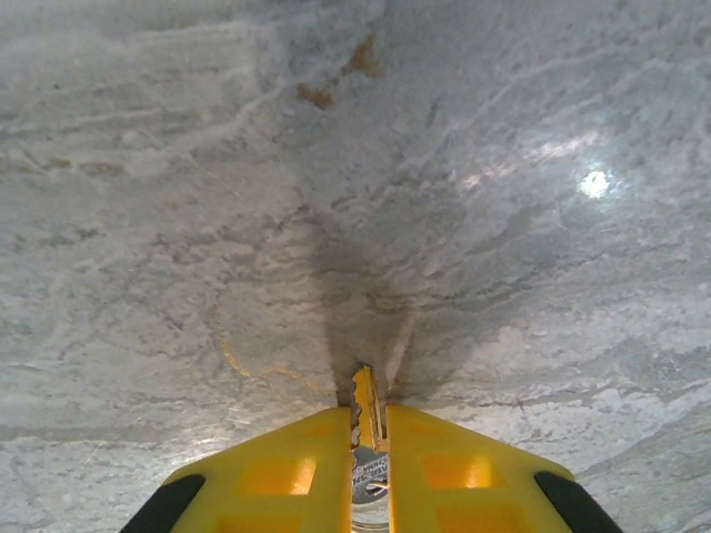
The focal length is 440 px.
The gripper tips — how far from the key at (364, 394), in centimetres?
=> Estimated at 1.3 centimetres.
